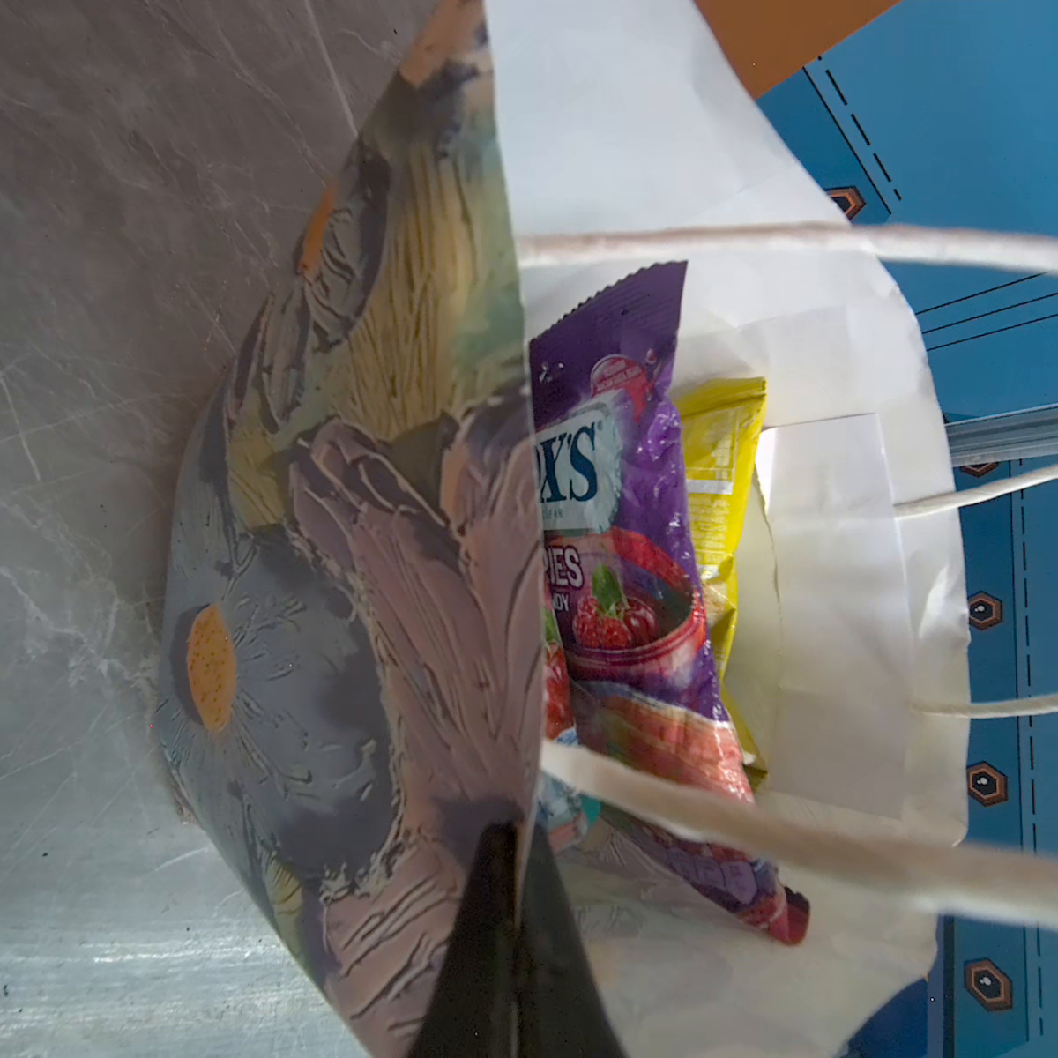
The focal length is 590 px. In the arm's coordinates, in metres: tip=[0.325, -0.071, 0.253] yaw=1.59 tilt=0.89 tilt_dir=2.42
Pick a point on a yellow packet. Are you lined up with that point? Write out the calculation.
Yellow packet: pixel (721, 409)
Spot straight below the gripper: (189, 696)
Error right in the image ≈ 0.119 m
Error up in the image ≈ 0.103 m
Image right, in the arm's axes = (cos(yaw), sin(yaw)) = (cos(1.59), sin(1.59)) = (-0.019, 1.000)
Image up, in the arm's axes = (-sin(yaw), cos(yaw)) = (-1.000, -0.019)
Move = error right · image right + error up · image up = 0.119 · (-0.019, 1.000) + 0.103 · (-1.000, -0.019) = (-0.105, 0.117) m
Target = tip + move = (0.325, -0.071) + (-0.105, 0.117) = (0.220, 0.046) m
Length of the move = √((-0.105)² + 0.117²) = 0.157 m
Lined up (within 0.02 m)? 0.157 ≥ 0.02, so no
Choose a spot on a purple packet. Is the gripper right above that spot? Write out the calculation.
Purple packet: pixel (609, 428)
Spot straight below the gripper: (189, 696)
Error right in the image ≈ 0.040 m
Error up in the image ≈ 0.077 m
Image right, in the arm's axes = (cos(yaw), sin(yaw)) = (cos(1.59), sin(1.59)) = (-0.019, 1.000)
Image up, in the arm's axes = (-sin(yaw), cos(yaw)) = (-1.000, -0.019)
Move = error right · image right + error up · image up = 0.040 · (-0.019, 1.000) + 0.077 · (-1.000, -0.019) = (-0.078, 0.039) m
Target = tip + move = (0.325, -0.071) + (-0.078, 0.039) = (0.247, -0.032) m
Length of the move = √((-0.078)² + 0.039²) = 0.087 m
Lined up (within 0.02 m)? 0.087 ≥ 0.02, so no
